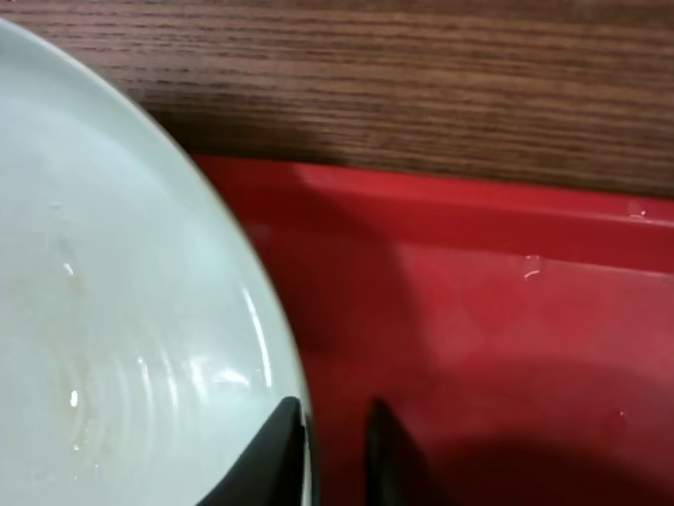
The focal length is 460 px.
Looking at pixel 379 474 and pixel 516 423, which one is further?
pixel 516 423

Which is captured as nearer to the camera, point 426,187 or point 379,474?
point 379,474

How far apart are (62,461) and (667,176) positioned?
0.176m

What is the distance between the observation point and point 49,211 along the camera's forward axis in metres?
0.124

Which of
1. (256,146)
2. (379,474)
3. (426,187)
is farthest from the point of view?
(256,146)

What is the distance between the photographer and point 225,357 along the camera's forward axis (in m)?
0.116

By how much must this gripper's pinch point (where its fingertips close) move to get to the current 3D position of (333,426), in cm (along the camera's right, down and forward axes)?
(0.0, 1.1, 2.4)

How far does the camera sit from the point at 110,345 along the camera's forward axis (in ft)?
0.411

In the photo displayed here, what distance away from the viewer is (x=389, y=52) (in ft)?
0.363

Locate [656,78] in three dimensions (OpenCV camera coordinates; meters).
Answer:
(0.071, -0.039, 0.101)

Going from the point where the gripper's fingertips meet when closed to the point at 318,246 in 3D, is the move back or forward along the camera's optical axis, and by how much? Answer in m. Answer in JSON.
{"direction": "forward", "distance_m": 0.021}

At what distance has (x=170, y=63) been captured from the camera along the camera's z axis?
4.77 inches

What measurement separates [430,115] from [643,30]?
0.162 ft

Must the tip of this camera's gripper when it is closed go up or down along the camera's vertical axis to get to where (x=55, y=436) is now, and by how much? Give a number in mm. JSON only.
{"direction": "down", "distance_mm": 19}

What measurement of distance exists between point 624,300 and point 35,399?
0.161 meters

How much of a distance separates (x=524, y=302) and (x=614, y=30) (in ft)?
0.212

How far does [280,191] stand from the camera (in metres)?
0.104

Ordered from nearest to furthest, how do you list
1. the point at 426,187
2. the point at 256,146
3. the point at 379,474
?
the point at 379,474, the point at 426,187, the point at 256,146

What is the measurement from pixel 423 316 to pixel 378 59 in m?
0.064

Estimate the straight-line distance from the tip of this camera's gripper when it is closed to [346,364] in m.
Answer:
0.023

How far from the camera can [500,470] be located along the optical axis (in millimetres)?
112

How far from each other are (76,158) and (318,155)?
63 mm

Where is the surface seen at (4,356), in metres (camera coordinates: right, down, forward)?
(-0.100, 0.031, 0.135)

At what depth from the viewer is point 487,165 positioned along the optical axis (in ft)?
0.357

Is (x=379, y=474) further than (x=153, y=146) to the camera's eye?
No

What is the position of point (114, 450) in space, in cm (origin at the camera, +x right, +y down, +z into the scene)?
(-6.3, 5.6, 12.7)

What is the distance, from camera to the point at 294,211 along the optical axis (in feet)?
0.360
